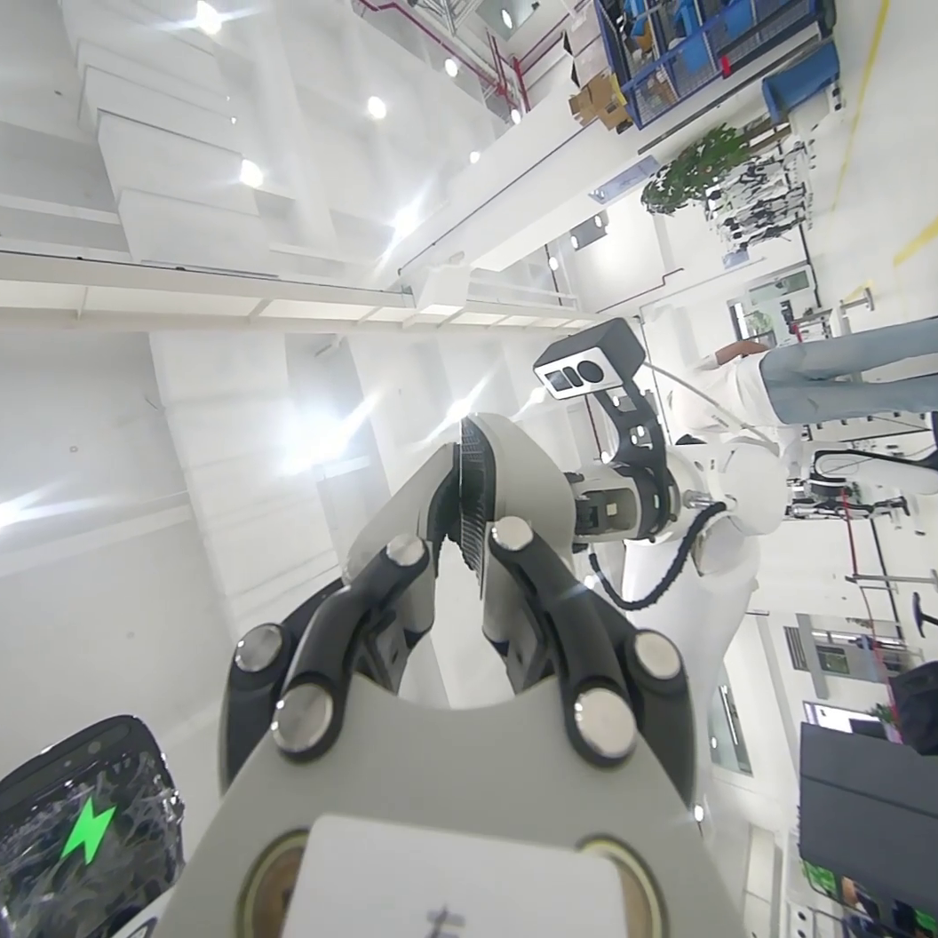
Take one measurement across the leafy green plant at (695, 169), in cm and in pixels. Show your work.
Actual size ≈ 57.7 cm
Edges: (681, 152), (712, 189)
Apparent size = √((712 - 681)² + (189 - 152)²) = 48 px
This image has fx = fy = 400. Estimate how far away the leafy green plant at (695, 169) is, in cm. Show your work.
Depth = focal length × actual size / apparent size = 400 × 57.7 / 48 = 480.8 cm
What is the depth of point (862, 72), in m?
2.941
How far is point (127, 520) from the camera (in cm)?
413.2
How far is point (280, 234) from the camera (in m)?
4.832
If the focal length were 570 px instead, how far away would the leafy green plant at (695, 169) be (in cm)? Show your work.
Depth = focal length × actual size / apparent size = 570 × 57.7 / 48 = 685.2 cm
